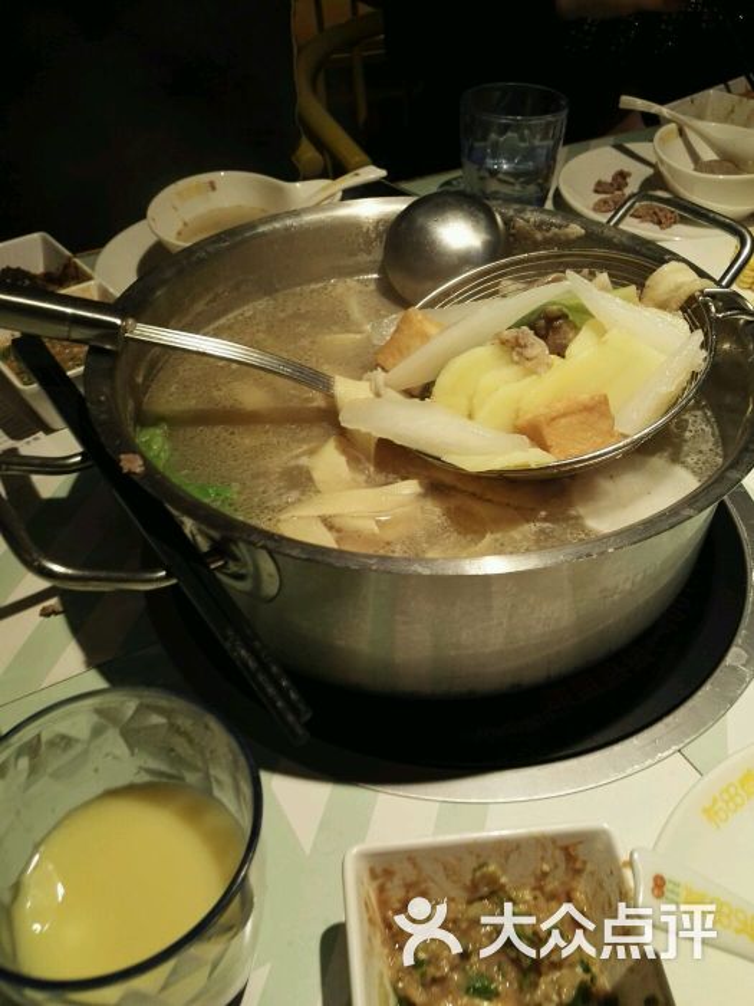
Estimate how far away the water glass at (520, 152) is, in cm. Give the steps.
Endpoints: (513, 83), (514, 204)
Actual size ≈ 9.9 cm
Size in pixels = √((514 - 513)² + (204 - 83)²) = 121 px
Focal length ≈ 810 px
Distance from the camera = focal length · actual size / size in pixels = 810 · 9.9 / 121 = 66.3 cm
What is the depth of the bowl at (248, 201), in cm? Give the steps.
Endpoints: (156, 237), (325, 179)
Actual size ≈ 13.6 cm
Size in pixels = √((325 - 156)² + (237 - 179)²) = 179 px
Distance from the camera = focal length · actual size / size in pixels = 810 · 13.6 / 179 = 61.5 cm
